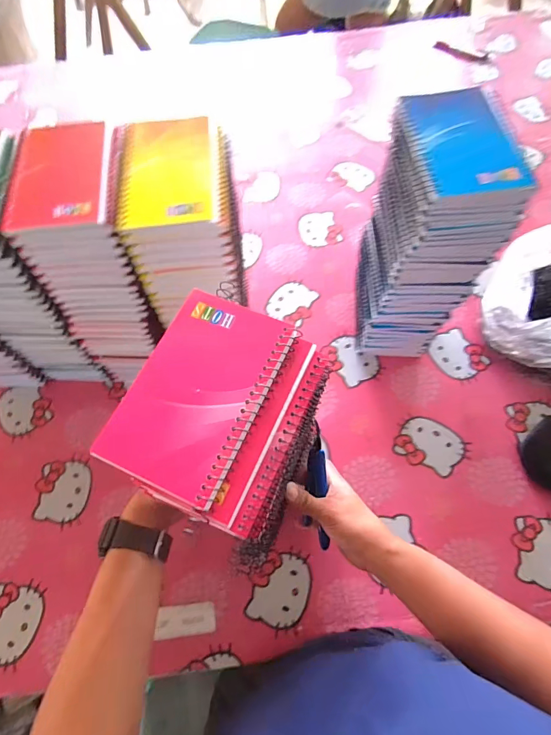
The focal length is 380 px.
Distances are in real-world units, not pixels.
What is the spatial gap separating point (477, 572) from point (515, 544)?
6.0cm

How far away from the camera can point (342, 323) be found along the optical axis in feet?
1.939

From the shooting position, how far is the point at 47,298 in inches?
15.43

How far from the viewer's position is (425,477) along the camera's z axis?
1.631ft

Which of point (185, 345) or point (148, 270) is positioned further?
point (148, 270)

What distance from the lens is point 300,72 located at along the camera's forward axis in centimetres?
99.6

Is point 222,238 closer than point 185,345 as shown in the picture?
No

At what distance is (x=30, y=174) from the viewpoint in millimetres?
340

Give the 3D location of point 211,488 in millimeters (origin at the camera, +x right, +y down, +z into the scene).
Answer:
(-38, 71, 219)

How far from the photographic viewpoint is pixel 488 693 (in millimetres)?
226

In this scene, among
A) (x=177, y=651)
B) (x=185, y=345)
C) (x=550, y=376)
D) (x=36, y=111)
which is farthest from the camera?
(x=36, y=111)

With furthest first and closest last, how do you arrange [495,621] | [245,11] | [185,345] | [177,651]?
[245,11] > [177,651] > [495,621] > [185,345]

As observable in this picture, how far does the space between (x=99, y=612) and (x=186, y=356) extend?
0.232 m

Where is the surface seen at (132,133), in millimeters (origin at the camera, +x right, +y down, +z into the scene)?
(-129, -211, 348)

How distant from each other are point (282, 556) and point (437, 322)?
343mm

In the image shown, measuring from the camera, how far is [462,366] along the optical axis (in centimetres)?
56.1

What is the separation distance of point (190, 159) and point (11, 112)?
0.780 metres

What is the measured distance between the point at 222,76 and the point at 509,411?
3.489 ft

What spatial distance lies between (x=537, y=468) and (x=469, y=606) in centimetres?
25.8

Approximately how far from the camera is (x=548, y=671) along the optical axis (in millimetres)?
275

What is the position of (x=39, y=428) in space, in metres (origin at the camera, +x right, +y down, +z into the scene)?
(-0.336, 0.087, 0.531)

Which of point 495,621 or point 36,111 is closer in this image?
point 495,621

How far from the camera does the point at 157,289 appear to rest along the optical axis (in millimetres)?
380
